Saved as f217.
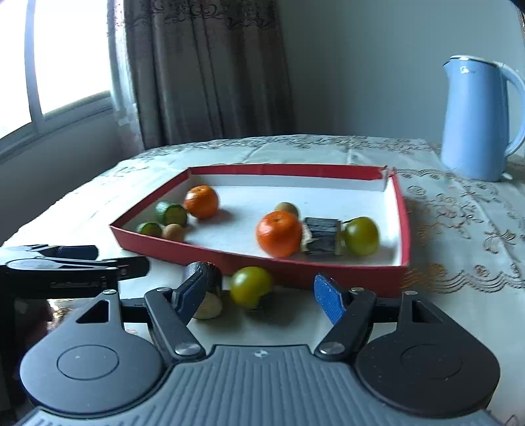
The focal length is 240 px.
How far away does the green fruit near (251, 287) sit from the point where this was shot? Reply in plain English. The distance from the camera to the green fruit near (251, 287) is 6.5 in.
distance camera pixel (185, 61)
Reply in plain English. The image puts pixel (185, 61) at a depth of 31.8 in.
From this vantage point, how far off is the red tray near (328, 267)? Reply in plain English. The distance between the camera and the red tray near (328, 267) comes out to 6.4 in.
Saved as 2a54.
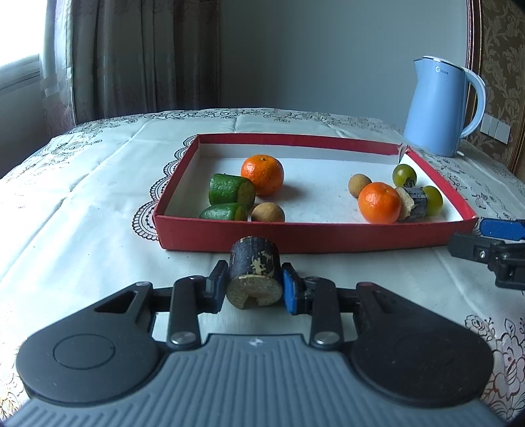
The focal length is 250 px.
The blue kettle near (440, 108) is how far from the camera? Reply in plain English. The blue kettle near (440, 108) lies at roughly 15.9 in from the camera.
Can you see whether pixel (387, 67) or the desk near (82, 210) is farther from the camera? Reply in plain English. Ranking pixel (387, 67) and the desk near (82, 210) by depth, the farther comes out as pixel (387, 67).
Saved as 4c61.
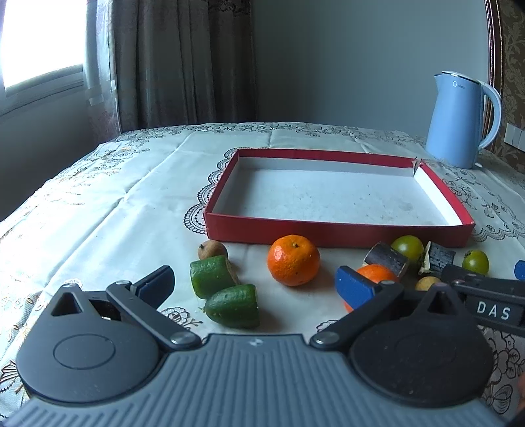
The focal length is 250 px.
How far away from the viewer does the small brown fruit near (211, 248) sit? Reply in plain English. From the lens, the small brown fruit near (211, 248) is about 8.3 in away.
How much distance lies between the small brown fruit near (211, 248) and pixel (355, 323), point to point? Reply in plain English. distance from the small brown fruit near (211, 248) to pixel (355, 323) is roughly 6.3 in
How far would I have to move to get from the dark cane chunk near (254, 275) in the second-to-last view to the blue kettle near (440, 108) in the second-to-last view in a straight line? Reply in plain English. The straight-line distance between the dark cane chunk near (254, 275) in the second-to-last view and the blue kettle near (440, 108) in the second-to-last view is 22.3 in.
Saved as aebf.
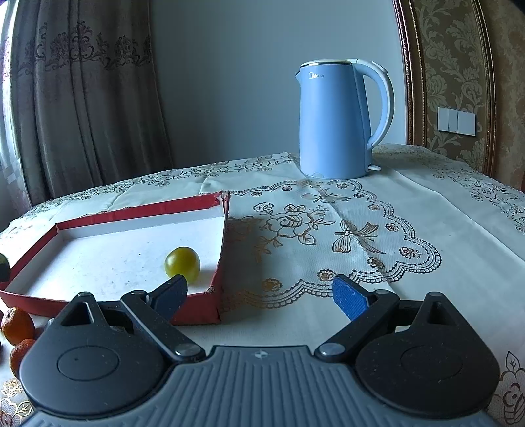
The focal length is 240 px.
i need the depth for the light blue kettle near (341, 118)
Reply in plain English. The light blue kettle near (341, 118) lies at roughly 15.9 in from the camera.
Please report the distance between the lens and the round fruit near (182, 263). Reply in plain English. The depth of the round fruit near (182, 263) is 8.3 in.
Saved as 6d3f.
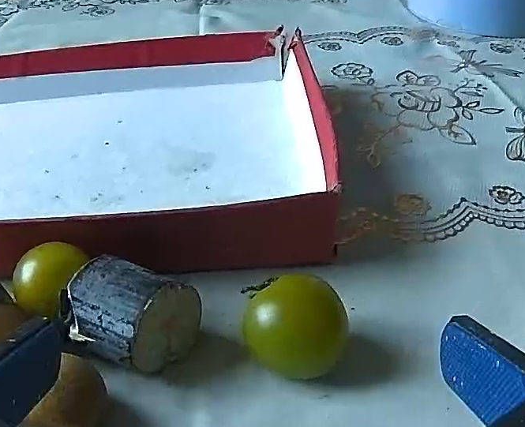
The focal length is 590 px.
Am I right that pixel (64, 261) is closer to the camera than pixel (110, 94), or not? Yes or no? Yes
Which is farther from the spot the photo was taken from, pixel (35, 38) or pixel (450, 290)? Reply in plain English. Checking pixel (35, 38) against pixel (450, 290), the farther from the camera turns out to be pixel (35, 38).
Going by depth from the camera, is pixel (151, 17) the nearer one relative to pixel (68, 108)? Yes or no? No
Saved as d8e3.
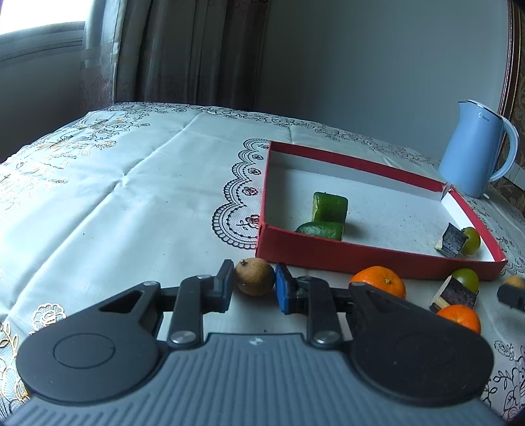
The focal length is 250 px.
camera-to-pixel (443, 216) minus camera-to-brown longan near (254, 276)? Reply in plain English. Pixel (443, 216) sits deeper in the scene than the brown longan near (254, 276), by 6.2 in.
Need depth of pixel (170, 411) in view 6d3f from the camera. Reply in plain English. Measured from the camera, pixel (170, 411) in view 6d3f is 7.3 in away.
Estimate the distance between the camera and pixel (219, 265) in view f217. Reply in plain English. The image puts pixel (219, 265) in view f217 at a depth of 8.0 in.
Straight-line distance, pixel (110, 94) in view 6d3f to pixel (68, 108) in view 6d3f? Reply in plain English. The Euclidean distance from pixel (110, 94) in view 6d3f to pixel (68, 108) in view 6d3f measures 1.2 in.
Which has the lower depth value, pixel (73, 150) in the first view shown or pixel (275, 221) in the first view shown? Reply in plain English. Of pixel (73, 150) in the first view shown and pixel (275, 221) in the first view shown, nearest the camera position is pixel (275, 221) in the first view shown.
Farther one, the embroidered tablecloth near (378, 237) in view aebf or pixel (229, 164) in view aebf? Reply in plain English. Out of the embroidered tablecloth near (378, 237) in view aebf and pixel (229, 164) in view aebf, the one further from the camera is pixel (229, 164) in view aebf.
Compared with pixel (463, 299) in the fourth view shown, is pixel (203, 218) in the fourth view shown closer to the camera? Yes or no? No
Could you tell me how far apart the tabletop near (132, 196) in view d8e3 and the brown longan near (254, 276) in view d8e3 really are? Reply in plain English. The estimated distance from the brown longan near (254, 276) in view d8e3 to the tabletop near (132, 196) in view d8e3 is 6.3 in.
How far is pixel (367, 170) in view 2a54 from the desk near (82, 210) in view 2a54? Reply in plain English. The estimated distance from the desk near (82, 210) in view 2a54 to pixel (367, 170) in view 2a54 is 14.5 in.
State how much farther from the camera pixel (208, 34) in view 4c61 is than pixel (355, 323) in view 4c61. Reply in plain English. With pixel (355, 323) in view 4c61 set to zero depth, pixel (208, 34) in view 4c61 sits at 31.0 in.
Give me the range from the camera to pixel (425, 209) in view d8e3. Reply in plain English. Pixel (425, 209) in view d8e3 is at a depth of 12.0 in.
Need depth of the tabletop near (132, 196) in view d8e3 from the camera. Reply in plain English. The tabletop near (132, 196) in view d8e3 has a depth from the camera of 8.9 in.
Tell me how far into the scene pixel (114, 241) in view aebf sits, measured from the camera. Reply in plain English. Relative to the camera, pixel (114, 241) in view aebf sits at a depth of 12.2 in.
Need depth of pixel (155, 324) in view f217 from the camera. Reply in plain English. The distance between the lens and pixel (155, 324) in view f217 is 2.6 in.
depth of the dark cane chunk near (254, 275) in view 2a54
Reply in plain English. The z-distance from the camera to the dark cane chunk near (254, 275) in view 2a54 is 5.0 in.
